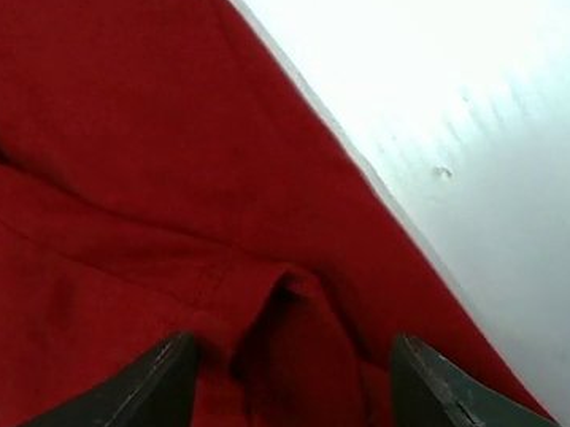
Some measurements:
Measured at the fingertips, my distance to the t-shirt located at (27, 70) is one hundred twelve millimetres.
